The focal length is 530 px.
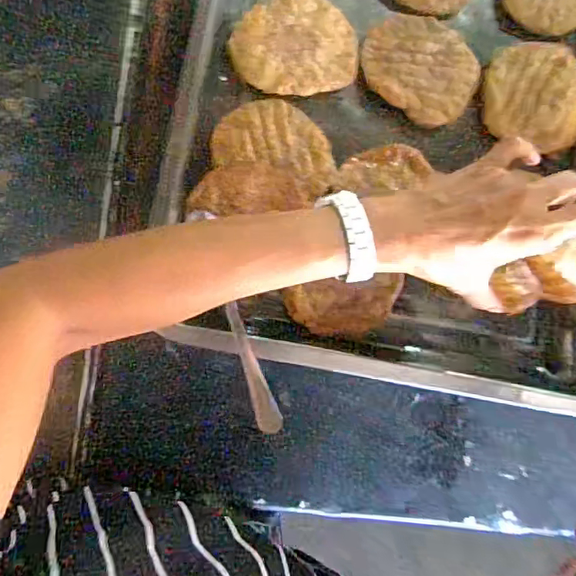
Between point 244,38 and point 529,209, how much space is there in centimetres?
27.2

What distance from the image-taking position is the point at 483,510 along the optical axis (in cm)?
50.1

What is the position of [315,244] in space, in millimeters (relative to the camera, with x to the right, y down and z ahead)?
(15, -27, 315)

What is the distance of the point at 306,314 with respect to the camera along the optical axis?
0.448 m

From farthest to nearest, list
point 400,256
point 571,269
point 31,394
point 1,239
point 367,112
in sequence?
point 367,112 → point 1,239 → point 571,269 → point 400,256 → point 31,394

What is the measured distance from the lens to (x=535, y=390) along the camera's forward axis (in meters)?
0.476

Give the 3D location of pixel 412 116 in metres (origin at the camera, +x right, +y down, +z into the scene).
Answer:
(0.109, -0.155, 0.474)

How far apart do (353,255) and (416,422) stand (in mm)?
237

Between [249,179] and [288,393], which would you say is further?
[288,393]

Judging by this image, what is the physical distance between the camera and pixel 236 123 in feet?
1.451

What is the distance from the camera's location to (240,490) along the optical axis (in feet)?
1.493

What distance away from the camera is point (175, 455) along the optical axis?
451mm

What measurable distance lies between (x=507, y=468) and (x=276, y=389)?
0.218m

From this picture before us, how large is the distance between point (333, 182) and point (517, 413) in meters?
0.262

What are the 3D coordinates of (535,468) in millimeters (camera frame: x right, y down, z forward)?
(213, 155, 508)

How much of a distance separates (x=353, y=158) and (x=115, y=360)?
10.66 inches

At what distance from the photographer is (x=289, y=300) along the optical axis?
0.445 meters

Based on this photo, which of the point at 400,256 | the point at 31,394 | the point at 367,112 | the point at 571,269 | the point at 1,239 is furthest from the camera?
the point at 367,112

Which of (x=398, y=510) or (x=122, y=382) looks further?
(x=398, y=510)

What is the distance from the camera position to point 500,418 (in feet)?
1.646

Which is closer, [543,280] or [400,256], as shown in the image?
[400,256]

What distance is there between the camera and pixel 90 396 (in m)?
0.436

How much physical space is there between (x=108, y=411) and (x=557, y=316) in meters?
0.386
